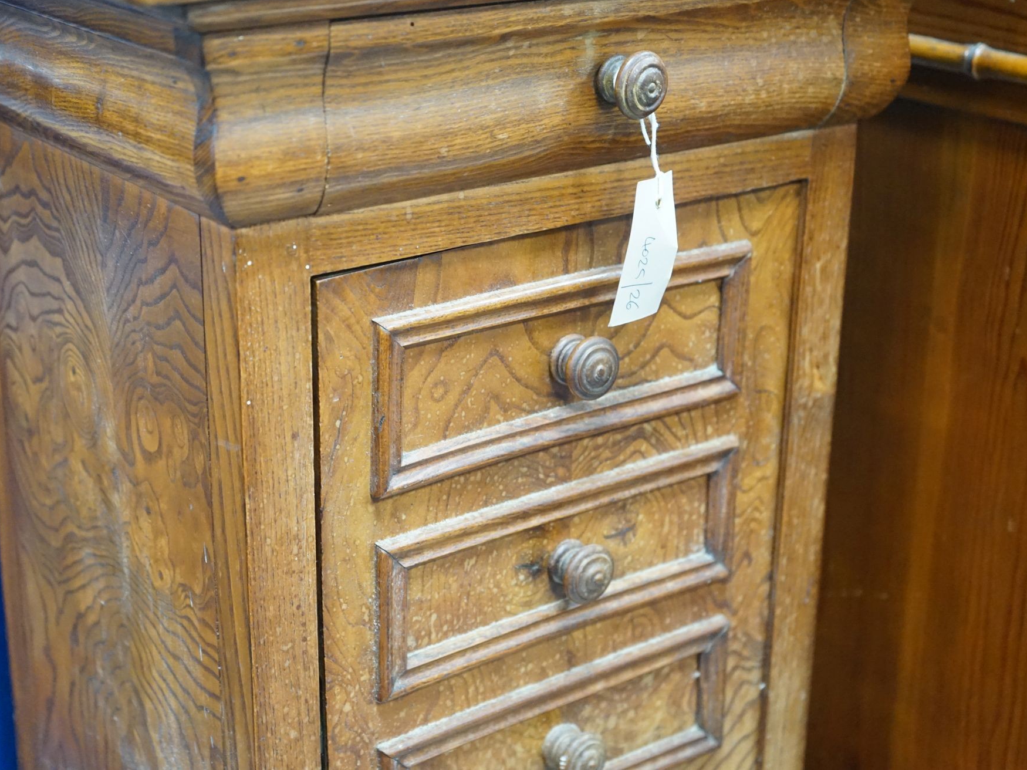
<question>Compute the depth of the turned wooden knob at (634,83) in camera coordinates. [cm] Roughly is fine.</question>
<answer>Looks like 90 cm.</answer>
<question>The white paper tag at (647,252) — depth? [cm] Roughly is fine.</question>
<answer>Maybe 95 cm.</answer>
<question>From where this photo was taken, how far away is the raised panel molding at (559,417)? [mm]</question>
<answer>974 mm from the camera.</answer>
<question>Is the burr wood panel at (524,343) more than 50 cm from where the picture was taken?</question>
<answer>Yes</answer>
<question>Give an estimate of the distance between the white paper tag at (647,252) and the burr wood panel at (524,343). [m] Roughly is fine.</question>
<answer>I'd say 0.07 m.</answer>
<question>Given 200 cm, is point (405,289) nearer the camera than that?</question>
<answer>Yes</answer>
